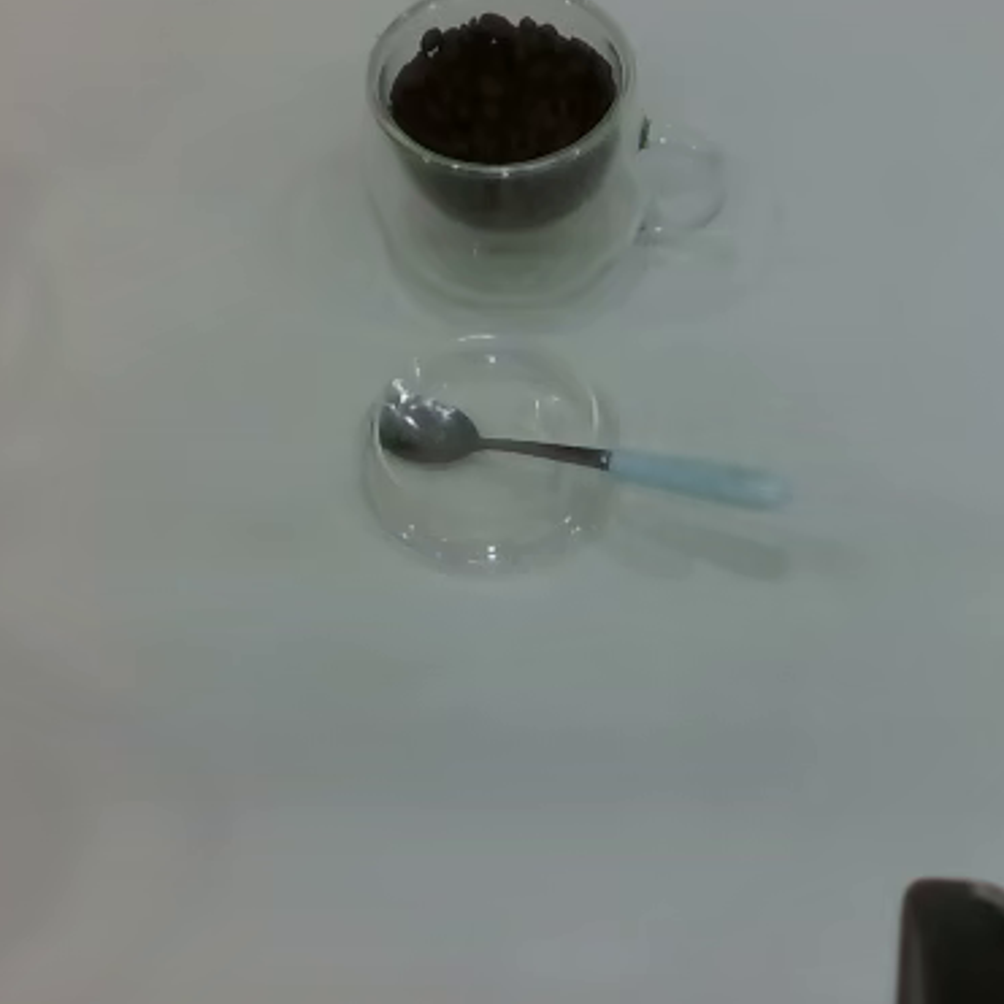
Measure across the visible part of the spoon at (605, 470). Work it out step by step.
Real size ≈ 13.1 cm
Edge pixels: (380, 416), (762, 508)
Apparent size = √((762 - 380)² + (508 - 416)²) = 393 px
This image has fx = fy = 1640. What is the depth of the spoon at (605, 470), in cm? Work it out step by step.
Depth = focal length × real size / apparent size = 1640 × 13.1 / 393 = 54.7 cm
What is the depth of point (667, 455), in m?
0.551
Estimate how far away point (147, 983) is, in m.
0.463
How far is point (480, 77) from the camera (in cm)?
54.7
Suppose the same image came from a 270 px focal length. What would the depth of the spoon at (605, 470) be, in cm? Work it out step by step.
Depth = focal length × real size / apparent size = 270 × 13.1 / 393 = 9.0 cm
